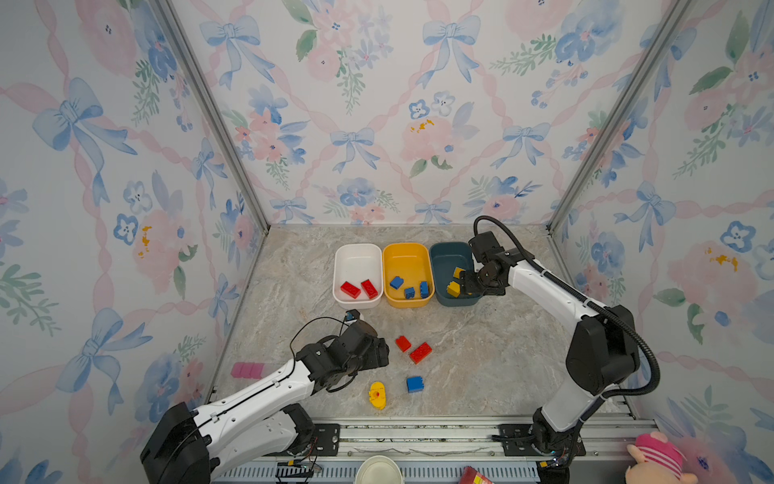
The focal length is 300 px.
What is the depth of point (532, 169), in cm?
106.2
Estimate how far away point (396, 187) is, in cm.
112.6
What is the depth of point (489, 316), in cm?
97.9
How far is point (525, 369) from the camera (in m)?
0.872
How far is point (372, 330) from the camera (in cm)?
65.3
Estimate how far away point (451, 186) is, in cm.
112.5
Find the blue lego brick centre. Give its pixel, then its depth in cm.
(415, 384), 84.3 cm
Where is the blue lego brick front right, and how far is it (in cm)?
(398, 281), 104.9 cm
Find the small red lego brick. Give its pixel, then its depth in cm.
(404, 344), 91.3 cm
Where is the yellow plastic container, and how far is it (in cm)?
(408, 275), 106.2 cm
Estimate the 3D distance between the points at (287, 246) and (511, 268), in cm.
85.7
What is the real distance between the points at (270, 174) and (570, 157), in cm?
104.8
